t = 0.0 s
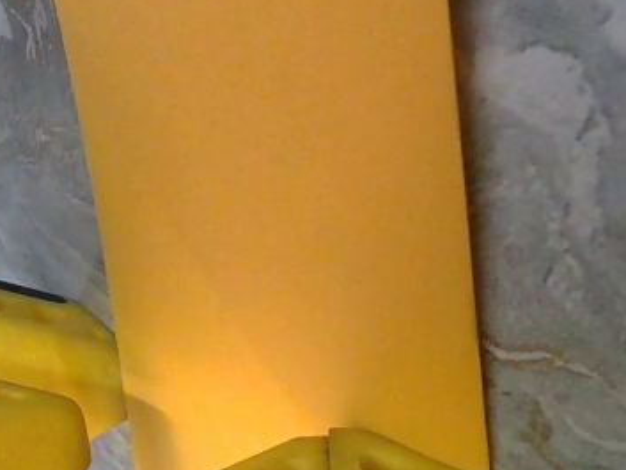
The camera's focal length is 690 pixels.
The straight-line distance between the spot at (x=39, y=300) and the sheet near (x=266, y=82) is 116 millimetres.
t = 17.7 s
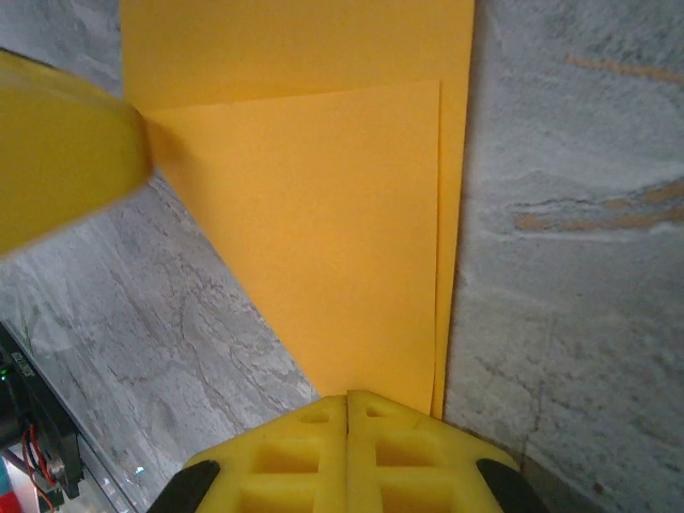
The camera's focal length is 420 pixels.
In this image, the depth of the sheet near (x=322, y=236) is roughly 84 millimetres.
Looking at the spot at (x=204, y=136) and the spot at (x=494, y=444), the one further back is the spot at (x=204, y=136).
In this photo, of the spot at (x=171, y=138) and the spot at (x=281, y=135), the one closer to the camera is the spot at (x=281, y=135).
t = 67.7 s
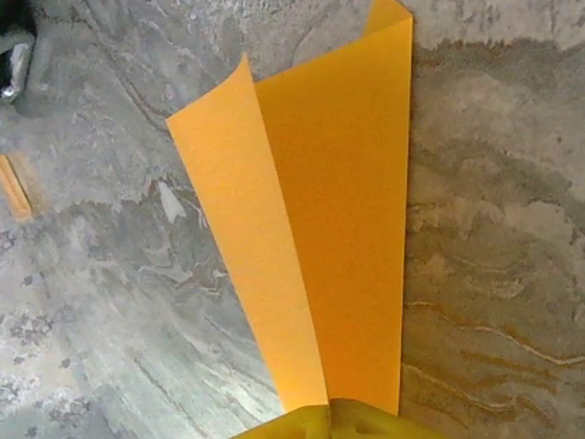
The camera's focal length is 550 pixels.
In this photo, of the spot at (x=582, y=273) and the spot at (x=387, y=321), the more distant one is the spot at (x=387, y=321).
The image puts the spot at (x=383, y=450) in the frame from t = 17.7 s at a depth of 71 millimetres.
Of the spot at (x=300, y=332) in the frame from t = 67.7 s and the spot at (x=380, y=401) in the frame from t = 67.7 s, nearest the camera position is the spot at (x=380, y=401) in the frame from t = 67.7 s.
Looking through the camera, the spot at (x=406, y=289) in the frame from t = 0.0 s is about 78 millimetres away.
